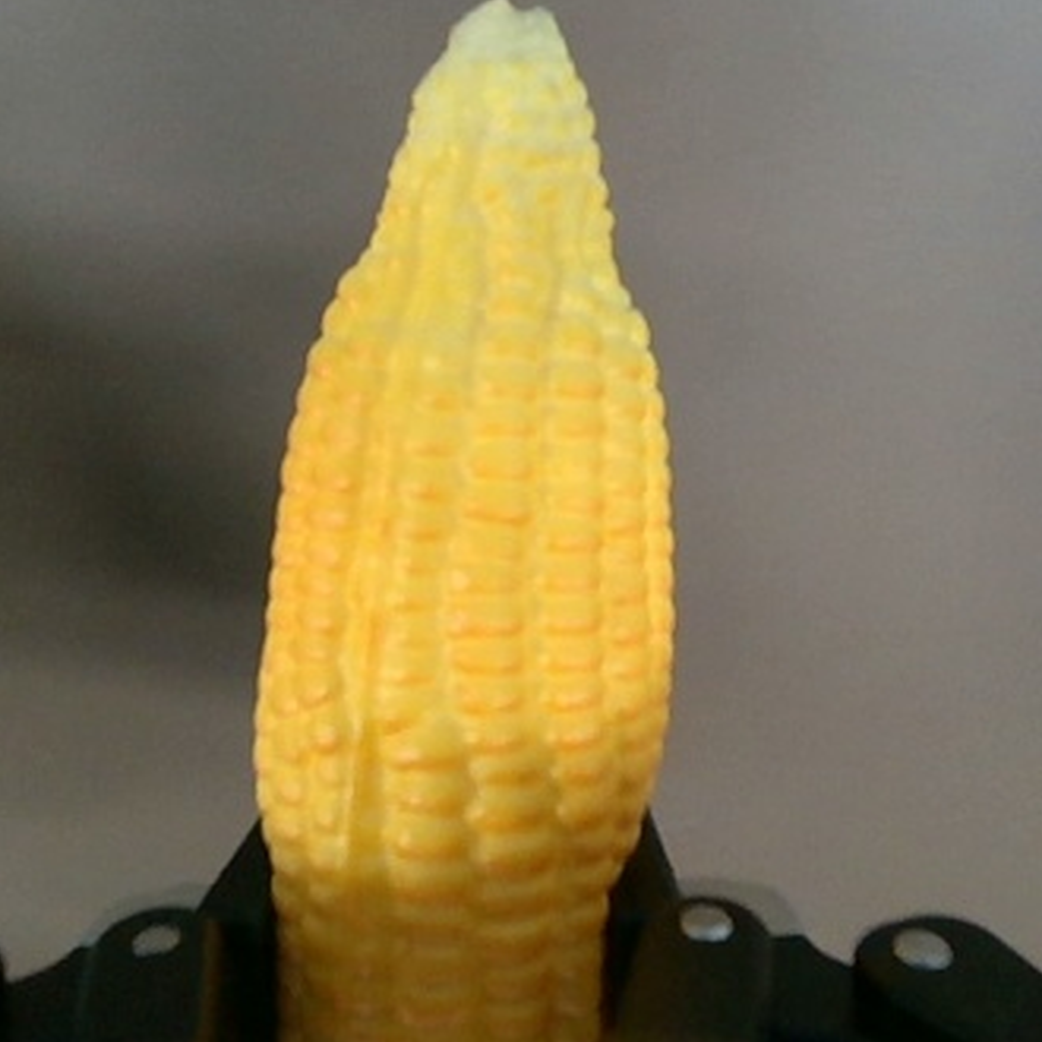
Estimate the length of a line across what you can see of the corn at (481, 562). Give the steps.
Physical size ≈ 4.0 cm
Edge pixels: (276, 562), (670, 562)
Size in the image = 670 - 276 = 394 px
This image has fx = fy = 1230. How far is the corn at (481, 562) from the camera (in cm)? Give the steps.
Distance = focal length · physical size / size in the image = 1230 · 4.0 / 394 = 12.5 cm
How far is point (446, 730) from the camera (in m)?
0.11
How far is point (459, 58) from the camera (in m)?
0.14
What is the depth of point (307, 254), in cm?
33.5
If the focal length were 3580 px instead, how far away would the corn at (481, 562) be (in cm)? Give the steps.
Distance = focal length · physical size / size in the image = 3580 · 4.0 / 394 = 36.3 cm
